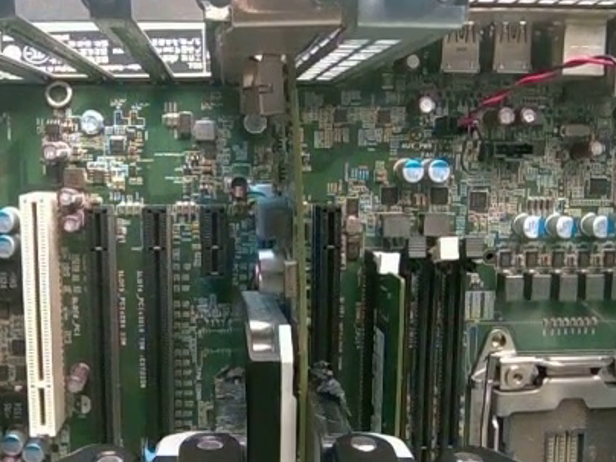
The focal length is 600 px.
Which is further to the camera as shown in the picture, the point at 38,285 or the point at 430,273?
the point at 430,273

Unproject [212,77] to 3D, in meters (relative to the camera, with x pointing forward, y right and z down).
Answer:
(0.203, -0.033, -0.053)

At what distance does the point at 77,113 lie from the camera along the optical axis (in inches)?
8.10

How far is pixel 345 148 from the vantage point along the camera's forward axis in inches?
8.69

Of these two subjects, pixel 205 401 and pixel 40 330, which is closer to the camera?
pixel 40 330

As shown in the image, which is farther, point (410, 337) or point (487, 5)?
point (410, 337)

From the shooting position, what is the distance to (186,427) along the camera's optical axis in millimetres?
227

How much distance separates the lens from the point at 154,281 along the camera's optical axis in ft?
0.704

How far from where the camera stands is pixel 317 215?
0.711 ft

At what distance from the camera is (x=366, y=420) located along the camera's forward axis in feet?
0.762

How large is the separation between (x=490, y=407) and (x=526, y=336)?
0.031 meters

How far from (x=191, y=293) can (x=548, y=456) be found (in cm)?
15.3

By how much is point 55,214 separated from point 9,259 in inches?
0.98

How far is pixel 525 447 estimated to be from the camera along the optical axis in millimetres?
245

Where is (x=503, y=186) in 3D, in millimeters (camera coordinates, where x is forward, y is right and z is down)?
(231, 72, -17)

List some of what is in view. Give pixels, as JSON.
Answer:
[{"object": "gpu", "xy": [270, 372]}]

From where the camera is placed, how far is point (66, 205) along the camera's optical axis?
0.657 feet
